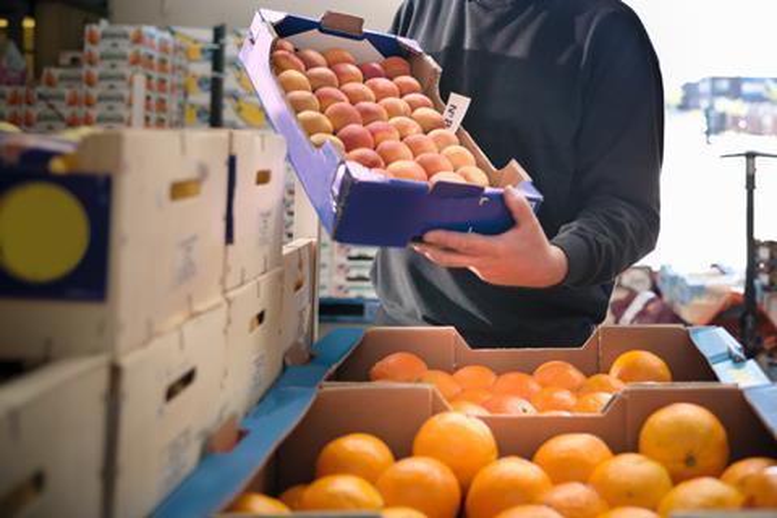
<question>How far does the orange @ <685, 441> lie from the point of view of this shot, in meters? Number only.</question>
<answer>1.344</answer>
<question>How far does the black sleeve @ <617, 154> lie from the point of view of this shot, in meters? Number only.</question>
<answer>1.826</answer>
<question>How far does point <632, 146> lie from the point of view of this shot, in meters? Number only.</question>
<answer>1.822</answer>
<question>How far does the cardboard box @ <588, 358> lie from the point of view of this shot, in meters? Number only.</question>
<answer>1.699</answer>
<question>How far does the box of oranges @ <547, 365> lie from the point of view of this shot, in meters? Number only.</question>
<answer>1.622</answer>
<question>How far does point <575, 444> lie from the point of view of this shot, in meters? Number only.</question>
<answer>1.350</answer>
